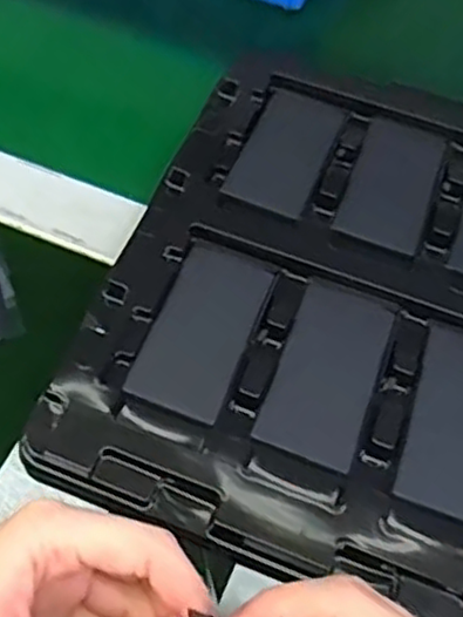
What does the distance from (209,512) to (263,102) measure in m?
0.237

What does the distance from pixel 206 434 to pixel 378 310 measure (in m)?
0.104

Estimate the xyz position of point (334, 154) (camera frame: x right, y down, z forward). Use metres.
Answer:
(0.056, -0.084, 0.420)

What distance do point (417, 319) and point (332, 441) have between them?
0.077 metres

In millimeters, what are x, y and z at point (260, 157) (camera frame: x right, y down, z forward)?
(16, -82, 416)

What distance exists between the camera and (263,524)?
31.1cm

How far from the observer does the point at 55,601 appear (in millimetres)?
273

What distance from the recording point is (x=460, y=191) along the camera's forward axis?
412 millimetres

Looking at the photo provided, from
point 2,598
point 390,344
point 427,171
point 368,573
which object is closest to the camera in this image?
point 2,598

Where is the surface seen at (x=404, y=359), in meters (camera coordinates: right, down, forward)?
(0.079, 0.023, 0.356)

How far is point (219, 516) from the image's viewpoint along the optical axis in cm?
31.2

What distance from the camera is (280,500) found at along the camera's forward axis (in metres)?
0.317

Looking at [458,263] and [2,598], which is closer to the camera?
[2,598]

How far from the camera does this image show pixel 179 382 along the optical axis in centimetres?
34.1

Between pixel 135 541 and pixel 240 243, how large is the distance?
176 millimetres

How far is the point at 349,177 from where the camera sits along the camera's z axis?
0.411 meters

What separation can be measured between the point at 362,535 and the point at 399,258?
14.1 cm

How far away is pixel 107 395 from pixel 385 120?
229 mm

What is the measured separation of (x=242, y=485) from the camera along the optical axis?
0.318 m

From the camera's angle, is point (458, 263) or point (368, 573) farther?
point (458, 263)

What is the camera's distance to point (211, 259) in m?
0.374

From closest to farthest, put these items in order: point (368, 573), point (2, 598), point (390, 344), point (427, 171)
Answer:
1. point (2, 598)
2. point (368, 573)
3. point (390, 344)
4. point (427, 171)

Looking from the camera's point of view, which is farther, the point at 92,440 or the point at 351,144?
the point at 351,144
